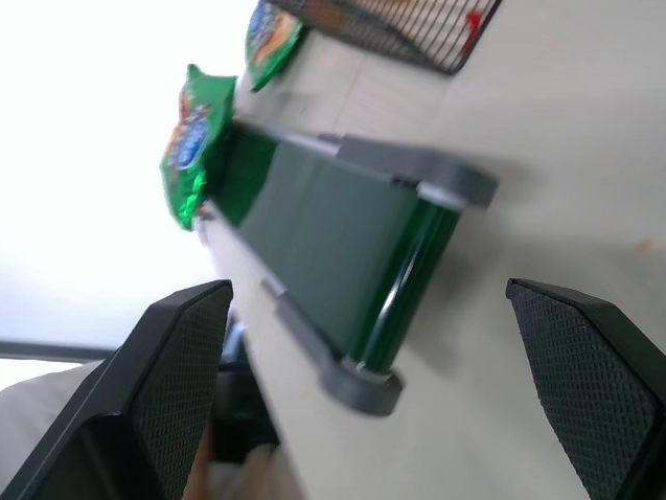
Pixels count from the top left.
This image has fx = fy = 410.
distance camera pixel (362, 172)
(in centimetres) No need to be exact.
20cm.
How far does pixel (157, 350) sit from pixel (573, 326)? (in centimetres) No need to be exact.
7cm.
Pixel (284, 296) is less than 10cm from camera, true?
No.
